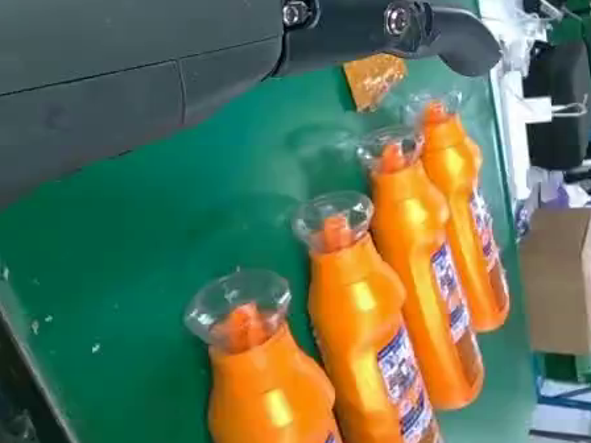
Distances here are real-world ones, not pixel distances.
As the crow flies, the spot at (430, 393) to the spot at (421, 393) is 8.0 cm.
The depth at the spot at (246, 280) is 35.9 cm.
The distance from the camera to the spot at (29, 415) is 28.2 cm.
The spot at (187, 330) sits 34.5 cm from the camera.
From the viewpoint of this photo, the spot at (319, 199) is 43.5 cm away.
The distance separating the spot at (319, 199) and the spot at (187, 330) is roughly 14.6 cm.
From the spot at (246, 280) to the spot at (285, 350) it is 5.0 cm.
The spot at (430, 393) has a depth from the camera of 53.0 cm.
